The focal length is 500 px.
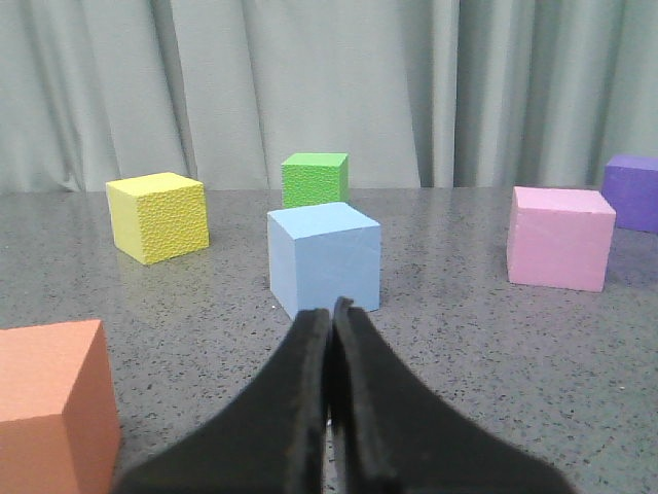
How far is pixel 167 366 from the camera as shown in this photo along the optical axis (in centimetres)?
28.3

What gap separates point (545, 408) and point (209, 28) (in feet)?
1.684

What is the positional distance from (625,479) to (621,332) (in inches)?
4.96

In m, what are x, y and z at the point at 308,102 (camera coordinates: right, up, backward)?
(-0.025, 0.148, -0.615)

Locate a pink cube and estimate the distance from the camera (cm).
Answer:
[560,237], 35.7 cm

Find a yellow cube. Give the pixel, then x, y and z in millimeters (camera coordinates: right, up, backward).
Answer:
[159, 216], at (-140, 6, -416)

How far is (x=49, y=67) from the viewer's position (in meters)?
0.610

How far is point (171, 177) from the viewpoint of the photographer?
0.453 meters

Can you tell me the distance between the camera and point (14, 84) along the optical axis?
0.612 meters

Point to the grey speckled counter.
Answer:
(452, 351)

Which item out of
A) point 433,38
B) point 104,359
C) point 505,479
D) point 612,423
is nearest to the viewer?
point 505,479

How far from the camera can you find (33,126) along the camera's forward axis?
0.630 meters

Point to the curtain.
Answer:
(309, 93)

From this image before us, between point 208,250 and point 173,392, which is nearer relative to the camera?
point 173,392

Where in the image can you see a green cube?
[316, 180]

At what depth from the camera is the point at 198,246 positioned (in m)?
0.448

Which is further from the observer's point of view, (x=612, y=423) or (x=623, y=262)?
(x=623, y=262)

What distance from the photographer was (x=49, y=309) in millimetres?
350

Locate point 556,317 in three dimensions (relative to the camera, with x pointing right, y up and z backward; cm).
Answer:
(14.7, -6.0, -32.9)

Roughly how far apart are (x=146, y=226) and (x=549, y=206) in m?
0.309

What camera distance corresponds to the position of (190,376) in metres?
0.275

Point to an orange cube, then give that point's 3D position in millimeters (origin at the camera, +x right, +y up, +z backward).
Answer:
(51, 402), at (-88, -56, -161)

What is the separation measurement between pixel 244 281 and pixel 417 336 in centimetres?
14.4
